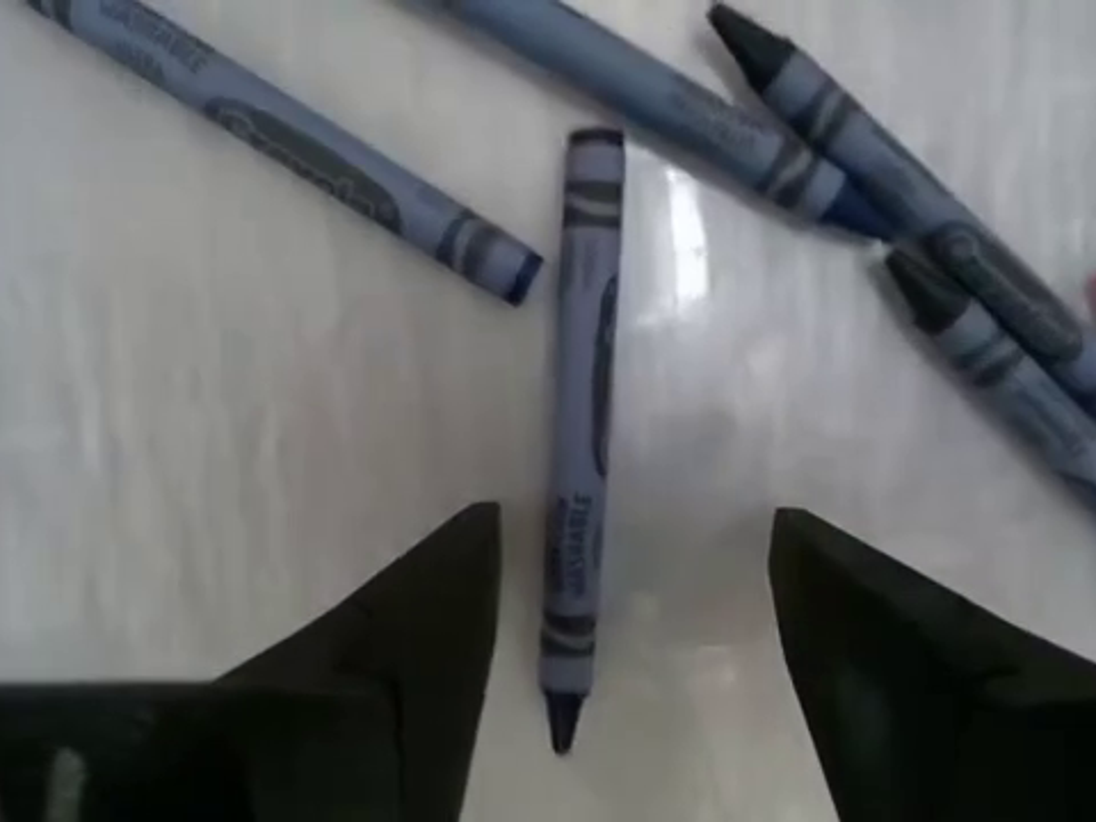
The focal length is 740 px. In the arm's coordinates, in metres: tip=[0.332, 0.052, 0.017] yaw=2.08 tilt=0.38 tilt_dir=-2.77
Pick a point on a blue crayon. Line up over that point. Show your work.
Blue crayon: pixel (149, 44)
Where the gripper would land: (629, 539)
Offset right in the image: about -0.066 m
Offset up in the image: about 0.067 m
Image right, in the arm's axes = (cos(yaw), sin(yaw)) = (cos(2.08), sin(2.08)) = (-0.487, 0.873)
Image up, in the arm's axes = (-sin(yaw), cos(yaw)) = (-0.873, -0.487)
Move = offset right * image right + offset up * image up = -0.066 * (-0.487, 0.873) + 0.067 * (-0.873, -0.487) = (-0.026, -0.090) m
New position = tip + move = (0.332, 0.052) + (-0.026, -0.090) = (0.306, -0.038) m
Distance to move = sqrt((-0.026)^2 + (-0.090)^2) = 0.094 m
Lined up before moving (within 0.02 m)? 0.094 >= 0.02, so no
